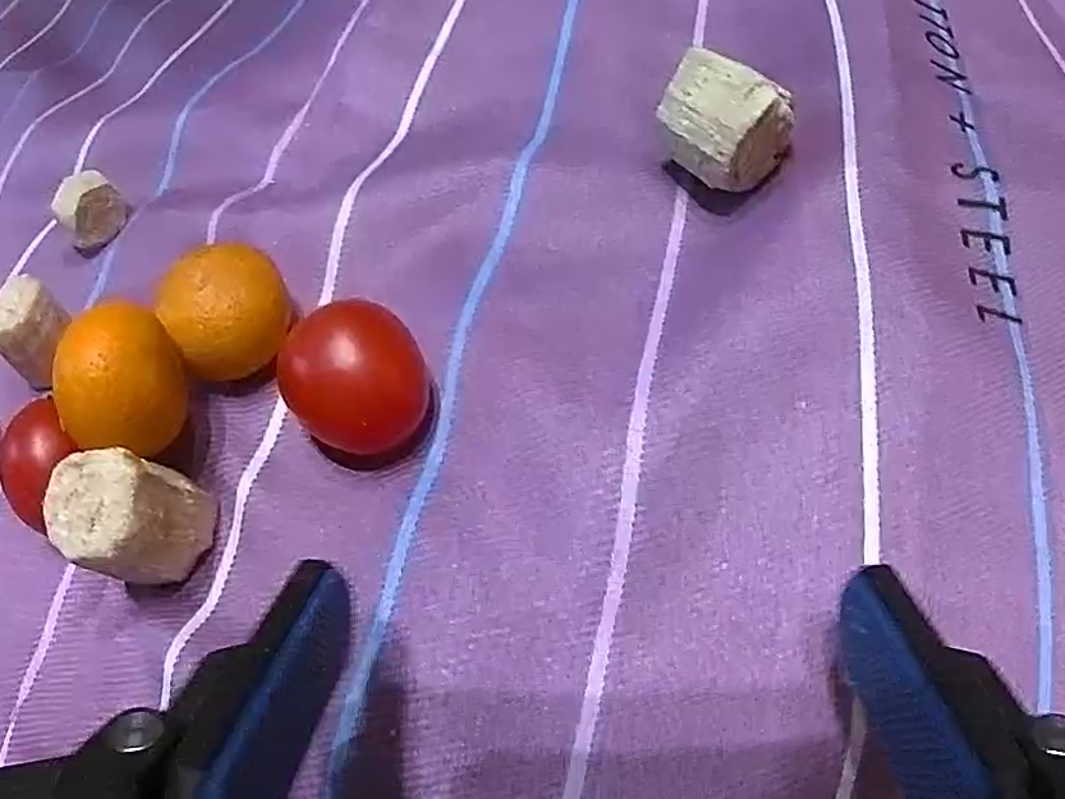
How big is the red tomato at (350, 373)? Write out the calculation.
Physical size ≈ 3.4 cm
Edge pixels: (317, 308), (390, 453)
Size in pixels = √((390 − 317)² + (453 − 308)²) = 162 px
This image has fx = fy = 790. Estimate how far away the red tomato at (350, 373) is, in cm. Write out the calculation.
Distance = focal length × physical size ÷ size in pixels = 790 × 3.4 ÷ 162 = 16.6 cm
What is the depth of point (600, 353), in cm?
17.4
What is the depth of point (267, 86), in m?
0.247
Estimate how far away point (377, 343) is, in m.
0.156
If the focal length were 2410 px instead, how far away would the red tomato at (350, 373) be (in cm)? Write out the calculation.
Distance = focal length × physical size ÷ size in pixels = 2410 × 3.4 ÷ 162 = 50.6 cm
